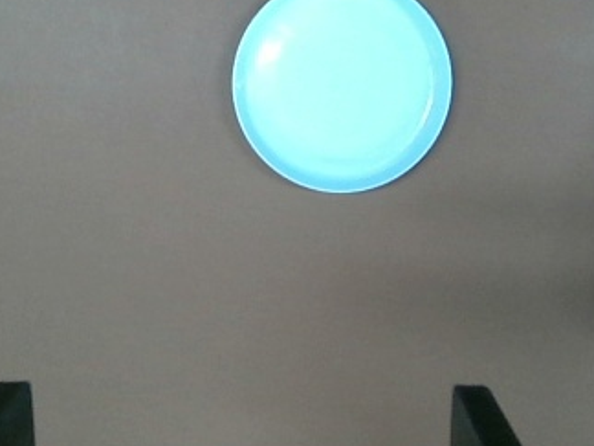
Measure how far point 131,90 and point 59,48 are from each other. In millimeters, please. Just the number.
75
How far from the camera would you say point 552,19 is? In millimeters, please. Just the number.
596
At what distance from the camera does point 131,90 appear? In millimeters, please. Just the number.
623
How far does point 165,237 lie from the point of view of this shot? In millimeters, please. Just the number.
645
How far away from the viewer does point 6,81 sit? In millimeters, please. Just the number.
627
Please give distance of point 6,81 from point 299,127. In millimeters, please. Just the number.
269
